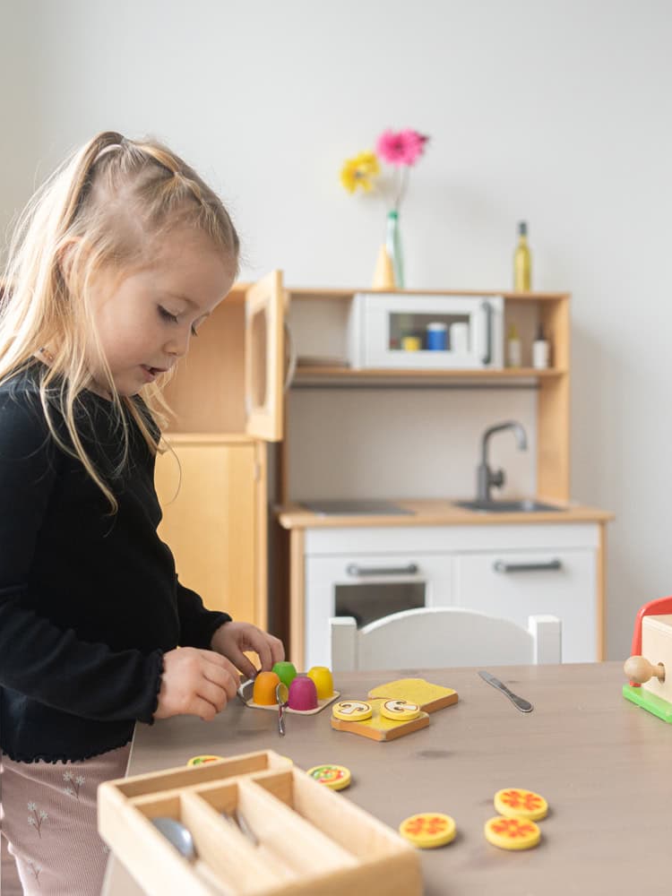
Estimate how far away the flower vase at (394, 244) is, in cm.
291.8
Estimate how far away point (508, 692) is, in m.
1.050
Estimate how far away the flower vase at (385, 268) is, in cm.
288.5
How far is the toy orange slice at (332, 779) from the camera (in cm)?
78.9
